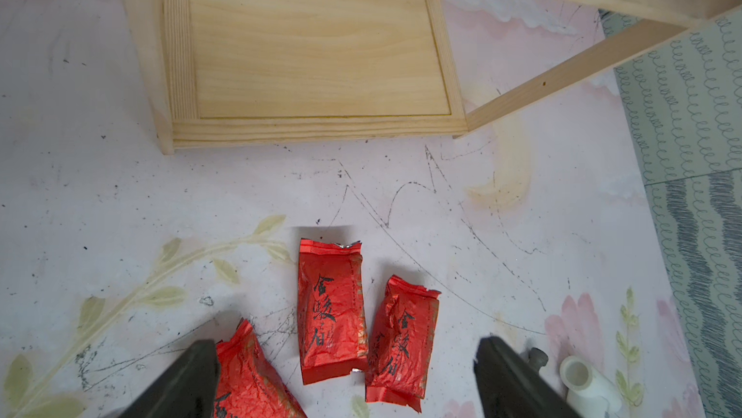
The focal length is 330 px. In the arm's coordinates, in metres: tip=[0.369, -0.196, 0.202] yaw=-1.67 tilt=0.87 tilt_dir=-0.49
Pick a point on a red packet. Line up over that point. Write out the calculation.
Red packet: at (332, 316)
Spot straight below the gripper: (251, 312)
Gap right in the image ≈ 0.058 m
Gap up in the image ≈ -0.003 m
Image right, in the arm's axes = (cos(yaw), sin(yaw)) = (cos(-1.67), sin(-1.67)) = (-0.099, -0.995)
Image up, in the arm's axes = (-sin(yaw), cos(yaw)) = (0.995, -0.099)
Move = gap right × image right + gap up × image up = 0.058 × (-0.099, -0.995) + (-0.003) × (0.995, -0.099) = (-0.009, -0.057) m
Target = tip + move = (0.369, -0.196) + (-0.009, -0.057) = (0.360, -0.253) m
Distance to move = √((-0.009)² + (-0.057)²) = 0.058 m
Lined up to begin with (within 0.02 m)? 0.058 ≥ 0.02, so no
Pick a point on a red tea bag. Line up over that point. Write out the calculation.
Red tea bag: at (406, 314)
Spot straight below the gripper: (251, 312)
Gap right in the image ≈ 0.127 m
Gap up in the image ≈ -0.004 m
Image right, in the arm's axes = (cos(yaw), sin(yaw)) = (cos(-1.67), sin(-1.67)) = (-0.099, -0.995)
Image up, in the arm's axes = (-sin(yaw), cos(yaw)) = (0.995, -0.099)
Move = gap right × image right + gap up × image up = 0.127 × (-0.099, -0.995) + (-0.004) × (0.995, -0.099) = (-0.017, -0.126) m
Target = tip + move = (0.369, -0.196) + (-0.017, -0.126) = (0.352, -0.322) m
Distance to move = √((-0.017)² + (-0.126)²) = 0.127 m
Lined up to begin with (within 0.02 m)? 0.127 ≥ 0.02, so no
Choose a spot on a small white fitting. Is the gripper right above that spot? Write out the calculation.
Small white fitting: at (593, 396)
Spot straight below the gripper: (251, 312)
Gap right in the image ≈ 0.356 m
Gap up in the image ≈ -0.089 m
Image right, in the arm's axes = (cos(yaw), sin(yaw)) = (cos(-1.67), sin(-1.67)) = (-0.099, -0.995)
Image up, in the arm's axes = (-sin(yaw), cos(yaw)) = (0.995, -0.099)
Move = gap right × image right + gap up × image up = 0.356 × (-0.099, -0.995) + (-0.089) × (0.995, -0.099) = (-0.124, -0.345) m
Target = tip + move = (0.369, -0.196) + (-0.124, -0.345) = (0.245, -0.541) m
Distance to move = √((-0.124)² + (-0.345)²) = 0.367 m
Lined up (within 0.02 m)? 0.367 ≥ 0.02, so no
